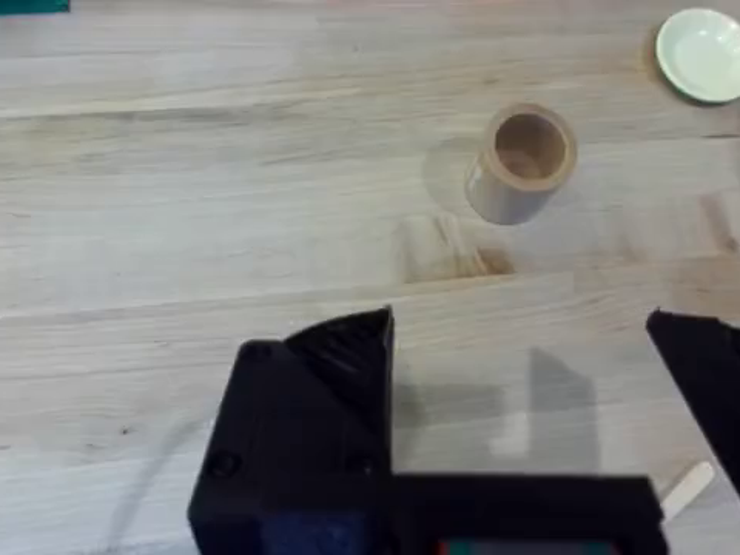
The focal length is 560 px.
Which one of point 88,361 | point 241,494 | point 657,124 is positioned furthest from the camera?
point 657,124

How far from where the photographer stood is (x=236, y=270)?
36.6 cm

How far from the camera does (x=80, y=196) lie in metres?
0.375

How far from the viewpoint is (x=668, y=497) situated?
0.336 m

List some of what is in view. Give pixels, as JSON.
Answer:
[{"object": "cup", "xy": [521, 162]}]

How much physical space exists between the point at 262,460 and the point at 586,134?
0.369m

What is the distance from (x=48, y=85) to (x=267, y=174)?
0.162m

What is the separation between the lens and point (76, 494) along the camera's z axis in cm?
32.9

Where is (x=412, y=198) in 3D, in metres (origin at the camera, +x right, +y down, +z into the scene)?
(0.029, -0.054, 0.383)

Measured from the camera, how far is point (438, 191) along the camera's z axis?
0.385m

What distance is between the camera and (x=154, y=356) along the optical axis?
35.0 centimetres

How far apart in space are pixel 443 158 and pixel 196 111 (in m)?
0.173

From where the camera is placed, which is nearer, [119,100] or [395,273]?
[395,273]

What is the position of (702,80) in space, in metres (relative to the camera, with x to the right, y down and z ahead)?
(0.248, -0.147, 0.410)

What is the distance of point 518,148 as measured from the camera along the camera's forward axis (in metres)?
0.364

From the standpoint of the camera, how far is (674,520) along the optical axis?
335mm

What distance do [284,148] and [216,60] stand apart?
8.3cm

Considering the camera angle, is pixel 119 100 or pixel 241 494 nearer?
pixel 241 494
